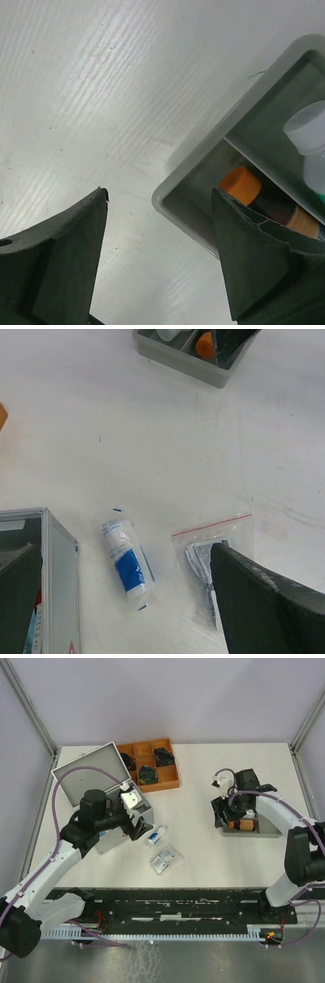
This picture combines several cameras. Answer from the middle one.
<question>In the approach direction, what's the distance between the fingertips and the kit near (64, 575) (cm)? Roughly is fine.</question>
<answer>Roughly 5 centimeters.</answer>
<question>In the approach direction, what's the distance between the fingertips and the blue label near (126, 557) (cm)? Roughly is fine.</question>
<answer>Roughly 9 centimeters.</answer>
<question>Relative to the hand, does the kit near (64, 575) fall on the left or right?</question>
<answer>My answer: left.</answer>
